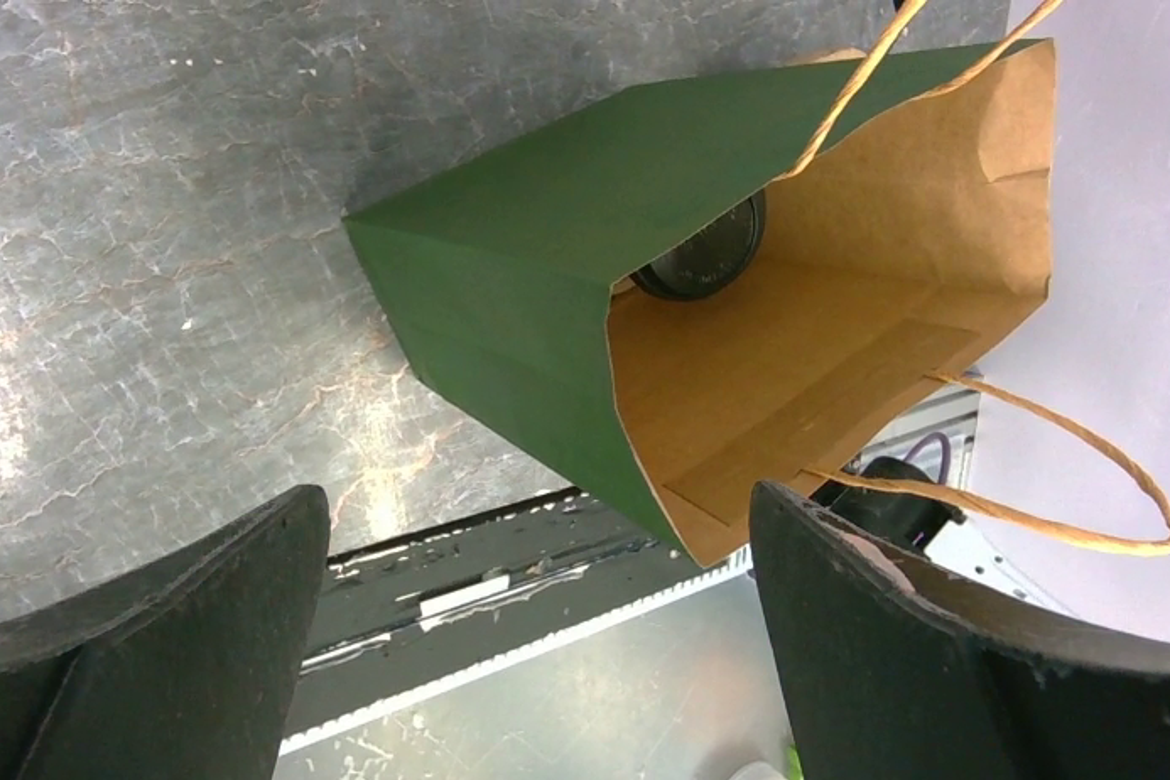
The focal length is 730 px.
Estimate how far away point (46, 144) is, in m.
0.343
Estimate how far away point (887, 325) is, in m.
0.343
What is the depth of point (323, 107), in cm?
39.9
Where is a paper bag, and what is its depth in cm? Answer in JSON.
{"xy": [674, 400], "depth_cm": 34.6}
